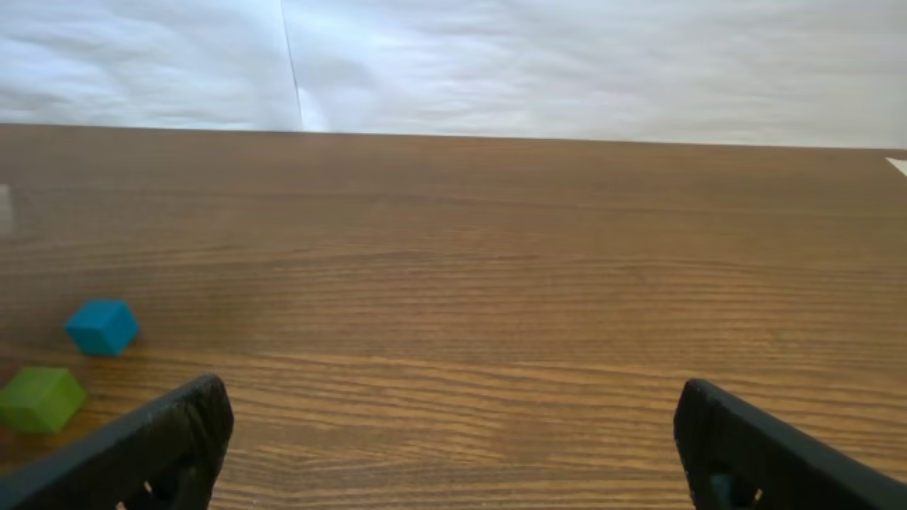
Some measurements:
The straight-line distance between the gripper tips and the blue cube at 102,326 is 306 mm.
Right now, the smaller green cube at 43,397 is 282 mm from the gripper tips.
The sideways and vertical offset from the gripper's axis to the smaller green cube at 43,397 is 231 mm left and 116 mm down.
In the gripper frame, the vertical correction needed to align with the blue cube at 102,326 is 108 mm down.
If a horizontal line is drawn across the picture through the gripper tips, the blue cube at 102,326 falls above it.
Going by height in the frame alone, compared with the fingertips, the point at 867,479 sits lower.
